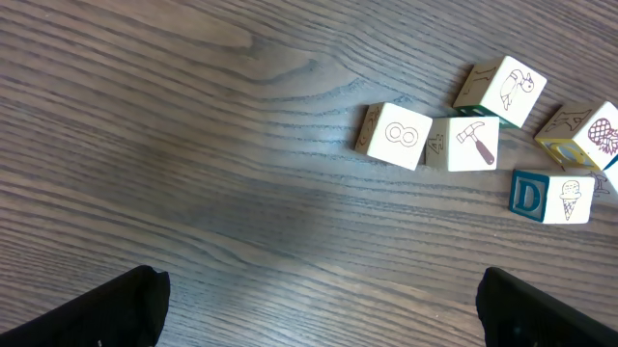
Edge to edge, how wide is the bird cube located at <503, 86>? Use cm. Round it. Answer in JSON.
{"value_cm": 4}

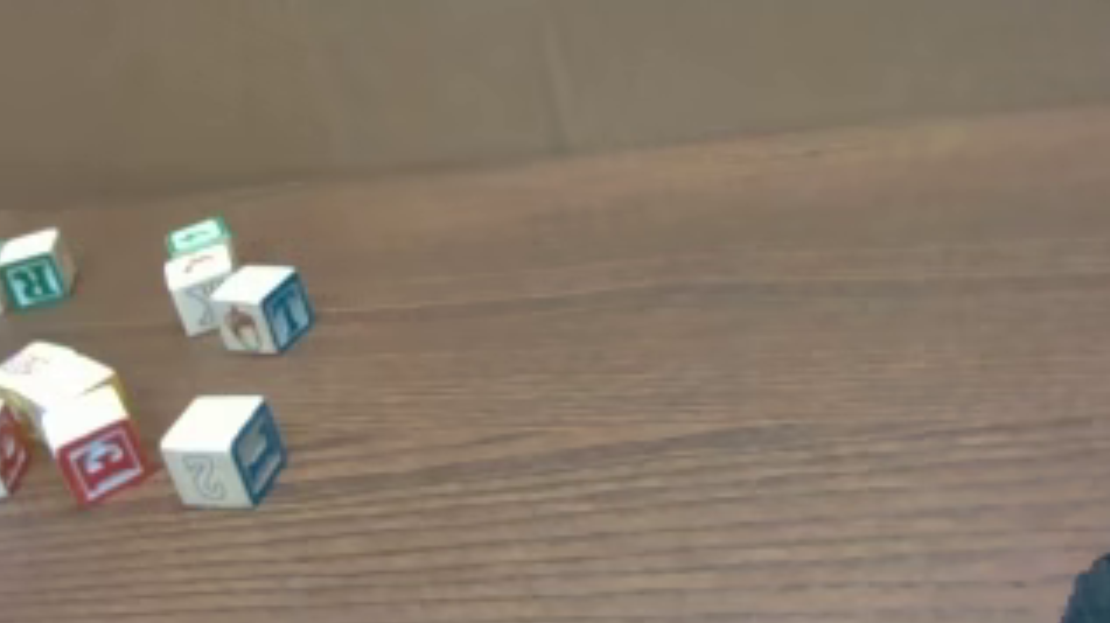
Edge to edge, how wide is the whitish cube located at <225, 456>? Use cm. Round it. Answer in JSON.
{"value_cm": 5}

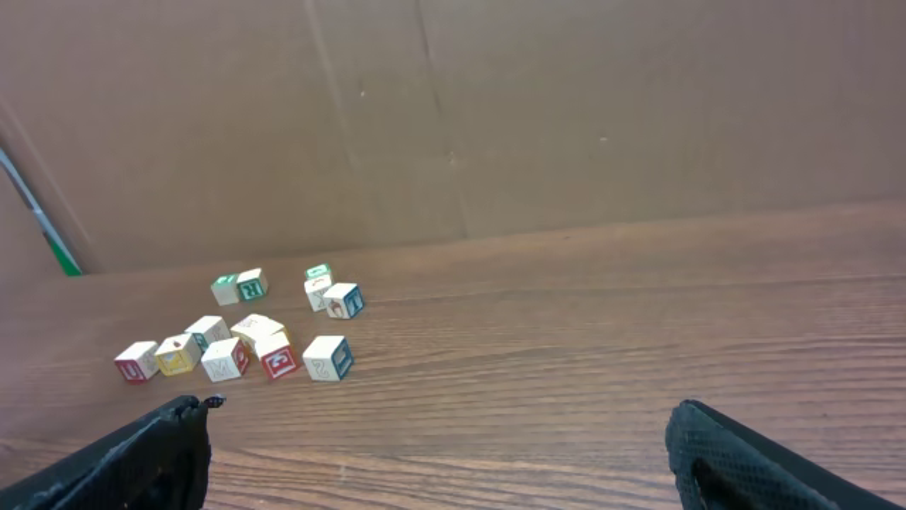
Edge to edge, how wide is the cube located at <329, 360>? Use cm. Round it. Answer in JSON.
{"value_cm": 5}

